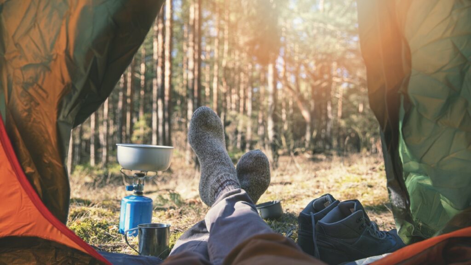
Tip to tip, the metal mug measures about 0.12 m.
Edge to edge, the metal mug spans 0.08 m.
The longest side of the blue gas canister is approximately 0.15 m.
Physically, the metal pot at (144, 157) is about 0.18 m in length.
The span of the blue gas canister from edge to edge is 0.11 m.
